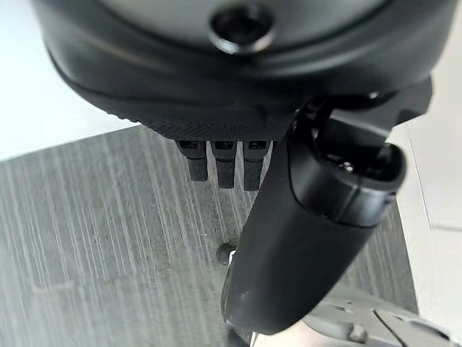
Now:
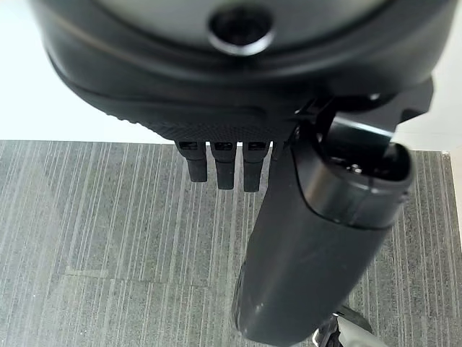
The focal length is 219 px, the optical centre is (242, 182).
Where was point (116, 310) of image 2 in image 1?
[94, 311]
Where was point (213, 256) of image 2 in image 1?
[168, 240]
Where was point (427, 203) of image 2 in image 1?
hidden
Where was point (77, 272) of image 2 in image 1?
[44, 290]
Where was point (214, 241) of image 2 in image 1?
[164, 226]
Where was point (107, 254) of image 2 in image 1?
[65, 266]
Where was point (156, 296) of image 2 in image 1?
[126, 288]
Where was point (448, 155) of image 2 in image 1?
hidden
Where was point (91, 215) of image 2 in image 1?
[35, 235]
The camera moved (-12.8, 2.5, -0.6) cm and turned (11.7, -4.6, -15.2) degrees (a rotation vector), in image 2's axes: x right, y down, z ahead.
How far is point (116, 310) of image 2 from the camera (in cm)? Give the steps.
Match in image 1: (94, 311)
Lens distortion: small
With the camera's turn undone = (94, 311) rotated by (-11.7, 4.6, 15.2) degrees = (65, 322)
Parallax in x = 65 − 116 = -51 px
Pixels from centre = 65 − 242 = -177 px
Depth = (focal length × move right − pixels from centre × move ahead) / parallax = (219 × (-12.8) − (-177) × (-0.6)) / (-51) = (-2803.2 − 106.2) / (-51) = -2909.4 / (-51) = 57.0 cm
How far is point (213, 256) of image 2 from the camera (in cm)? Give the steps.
Match in image 1: (168, 240)
Lens distortion: small
With the camera's turn undone = (168, 240) rotated by (-11.7, 4.6, 15.2) degrees = (164, 268)
Parallax in x = 164 − 213 = -49 px
Pixels from centre = 164 − 242 = -78 px
Depth = (focal length × move right − pixels from centre × move ahead) / parallax = (219 × (-12.8) − (-78) × (-0.6)) / (-49) = (-2803.2 − 46.8) / (-49) = -2850 / (-49) = 58.2 cm
